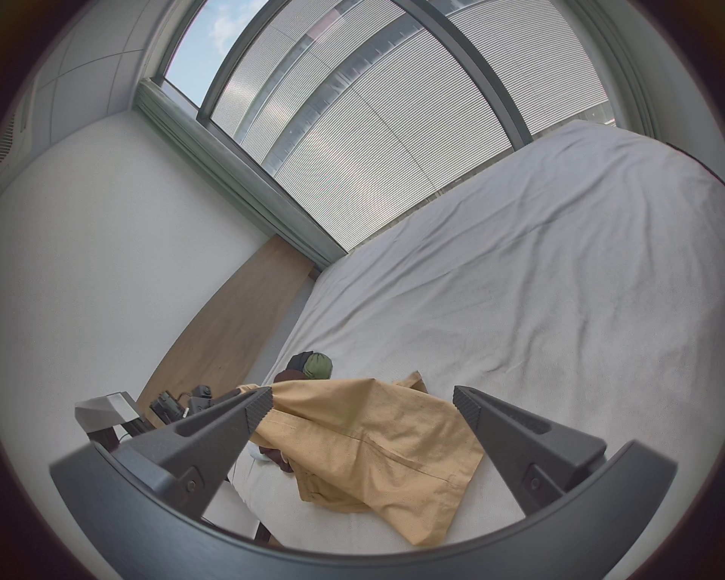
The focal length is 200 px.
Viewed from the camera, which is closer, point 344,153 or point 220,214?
point 344,153

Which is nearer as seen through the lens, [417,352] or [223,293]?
[417,352]

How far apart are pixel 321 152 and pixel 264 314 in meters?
1.068

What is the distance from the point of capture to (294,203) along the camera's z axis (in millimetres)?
1306

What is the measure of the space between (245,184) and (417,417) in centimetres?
153.5

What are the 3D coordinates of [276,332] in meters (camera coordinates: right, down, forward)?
(-0.518, 0.250, 1.108)

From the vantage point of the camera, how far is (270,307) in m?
1.147

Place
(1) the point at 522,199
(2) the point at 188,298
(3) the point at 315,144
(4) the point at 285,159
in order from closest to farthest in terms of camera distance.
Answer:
(1) the point at 522,199
(2) the point at 188,298
(3) the point at 315,144
(4) the point at 285,159

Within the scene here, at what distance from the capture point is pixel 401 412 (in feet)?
0.934

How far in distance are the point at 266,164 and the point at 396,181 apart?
94.1cm

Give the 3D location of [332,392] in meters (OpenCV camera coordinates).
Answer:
(-0.054, 0.184, 0.329)

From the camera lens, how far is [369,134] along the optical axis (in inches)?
37.69

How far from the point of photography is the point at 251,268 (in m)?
1.161

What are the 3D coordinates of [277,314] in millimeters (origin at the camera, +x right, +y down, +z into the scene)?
(-529, 151, 1157)

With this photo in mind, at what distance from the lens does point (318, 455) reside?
10.23 inches

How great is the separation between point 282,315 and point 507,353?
1173 mm

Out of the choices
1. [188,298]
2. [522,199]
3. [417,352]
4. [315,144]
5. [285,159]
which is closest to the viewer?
[417,352]

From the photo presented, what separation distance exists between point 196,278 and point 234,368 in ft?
1.862

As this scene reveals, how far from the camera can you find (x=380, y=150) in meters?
1.005

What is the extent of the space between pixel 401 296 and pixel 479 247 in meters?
0.277

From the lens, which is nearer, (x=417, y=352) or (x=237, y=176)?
(x=417, y=352)

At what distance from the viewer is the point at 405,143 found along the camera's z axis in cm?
95.1

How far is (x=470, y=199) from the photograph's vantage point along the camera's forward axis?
28.00 inches
